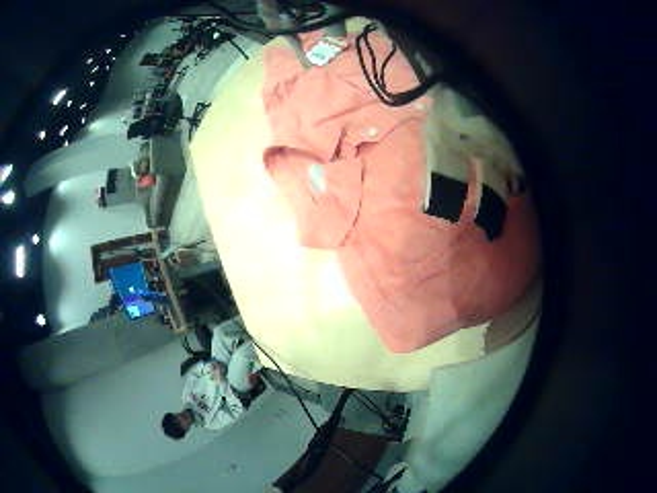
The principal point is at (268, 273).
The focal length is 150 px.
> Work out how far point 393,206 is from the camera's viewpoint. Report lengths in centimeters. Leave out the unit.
12.1
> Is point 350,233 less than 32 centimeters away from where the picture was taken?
yes
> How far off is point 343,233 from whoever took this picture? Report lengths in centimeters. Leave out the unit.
16.5
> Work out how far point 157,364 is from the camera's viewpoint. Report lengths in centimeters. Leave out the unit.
156.8
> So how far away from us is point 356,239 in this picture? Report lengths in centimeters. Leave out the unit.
16.3
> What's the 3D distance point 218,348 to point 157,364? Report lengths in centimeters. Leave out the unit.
136.3
